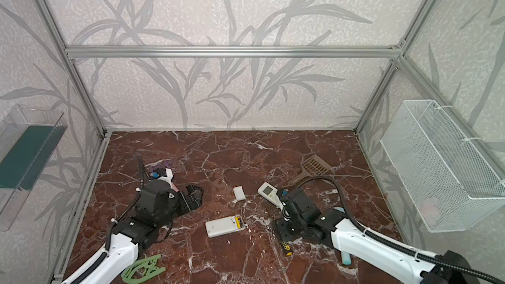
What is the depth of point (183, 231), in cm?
93.8
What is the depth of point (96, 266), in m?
0.493
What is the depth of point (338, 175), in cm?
109.3
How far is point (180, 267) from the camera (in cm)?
85.9
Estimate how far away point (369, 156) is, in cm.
121.0
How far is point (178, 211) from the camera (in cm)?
73.3
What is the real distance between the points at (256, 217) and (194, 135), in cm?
47.9
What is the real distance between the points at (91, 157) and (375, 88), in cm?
125.3
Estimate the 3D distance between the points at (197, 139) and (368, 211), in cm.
73.7
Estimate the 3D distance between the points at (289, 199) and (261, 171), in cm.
41.7
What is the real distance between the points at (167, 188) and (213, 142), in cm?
58.3
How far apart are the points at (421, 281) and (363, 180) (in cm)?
70.8
